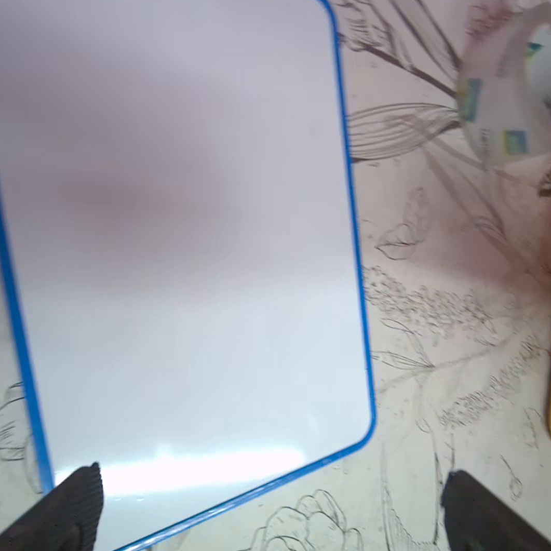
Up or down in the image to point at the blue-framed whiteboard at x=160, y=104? up
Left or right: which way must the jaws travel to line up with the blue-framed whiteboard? left
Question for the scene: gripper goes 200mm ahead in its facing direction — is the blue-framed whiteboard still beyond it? no
